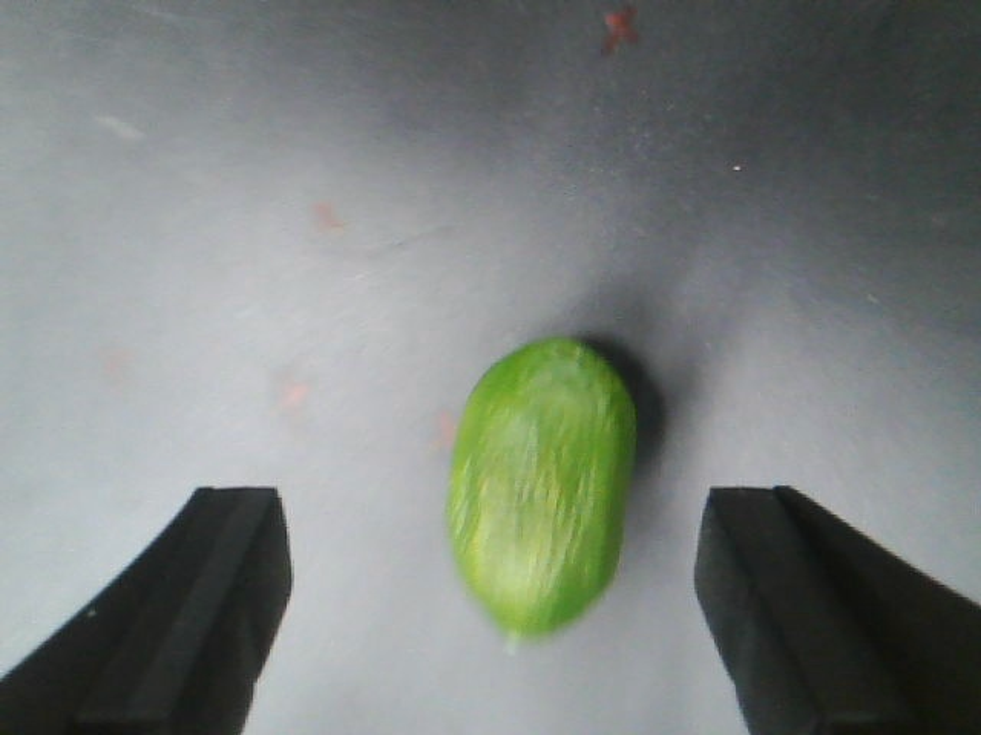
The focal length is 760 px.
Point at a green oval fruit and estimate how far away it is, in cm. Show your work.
Pixel: (541, 481)
Opposite edges: (514, 638), (564, 337)
Apparent size = sqrt((564 - 514)^2 + (638 - 337)^2) = 305 px
True size: about 8.4 cm
Distance = focal length * true size / apparent size = 760 * 8.4 / 305 = 20.9 cm
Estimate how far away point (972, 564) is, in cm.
22.0
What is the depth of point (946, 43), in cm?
22.0
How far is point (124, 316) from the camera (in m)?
0.26
